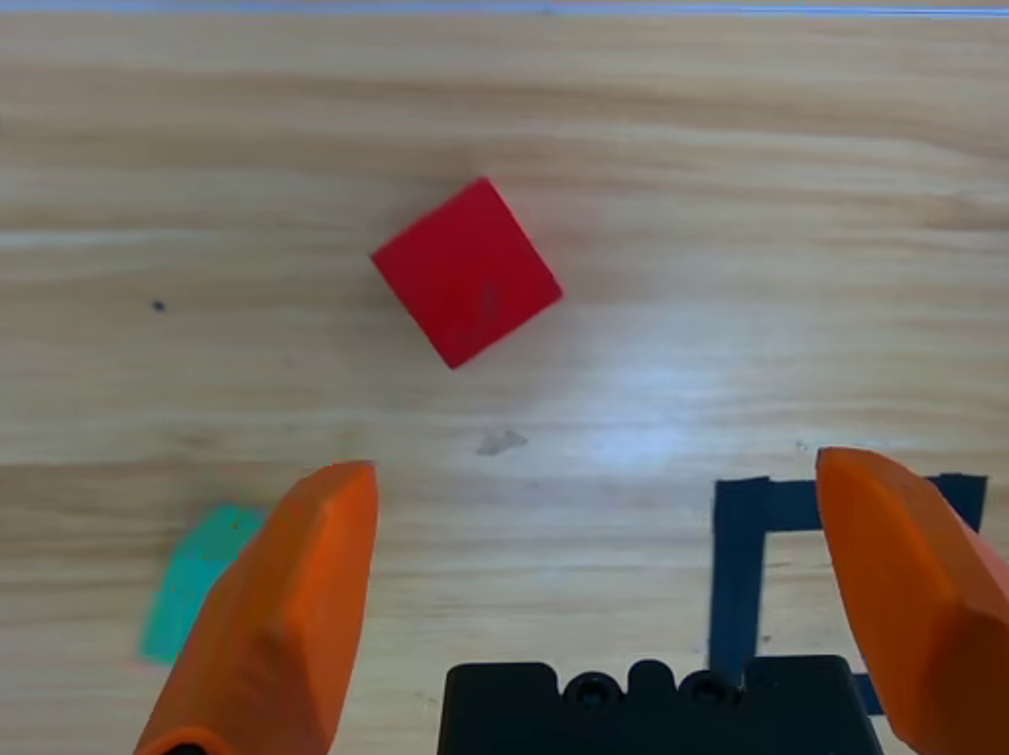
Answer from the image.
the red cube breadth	3.9 cm
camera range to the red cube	21.8 cm
